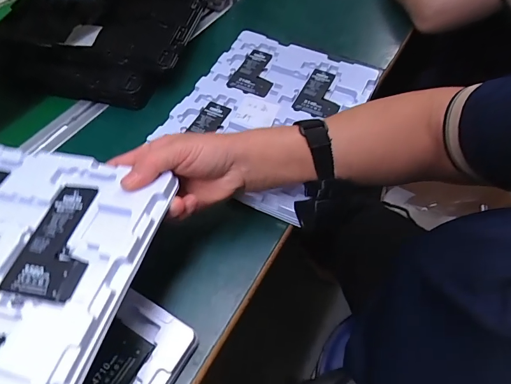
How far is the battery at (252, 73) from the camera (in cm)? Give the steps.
Edge pixels: (261, 51), (246, 93)
Physical size ≈ 6.5 cm
Size in pixels = √((261 - 246)² + (93 - 51)²) = 45 px
Focal length ≈ 370 px
Distance = focal length × physical size / size in pixels = 370 × 6.5 / 45 = 53.4 cm
